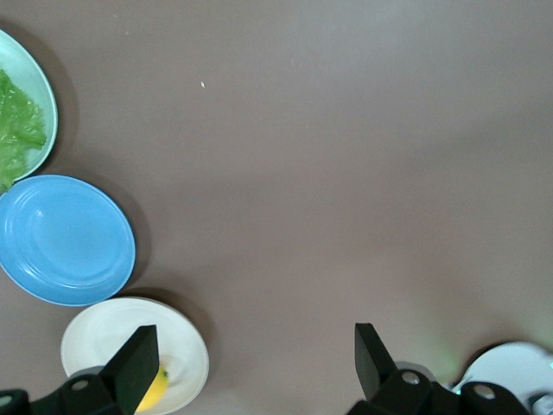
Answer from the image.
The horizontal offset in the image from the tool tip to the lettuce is 31 centimetres to the left.
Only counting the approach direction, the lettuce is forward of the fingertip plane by 28 centimetres.
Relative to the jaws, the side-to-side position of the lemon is 17 centimetres to the left.
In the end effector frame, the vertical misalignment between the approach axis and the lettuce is 15 centimetres up.
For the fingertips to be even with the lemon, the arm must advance 31 centimetres.
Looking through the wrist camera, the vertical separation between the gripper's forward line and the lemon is 26 centimetres down.
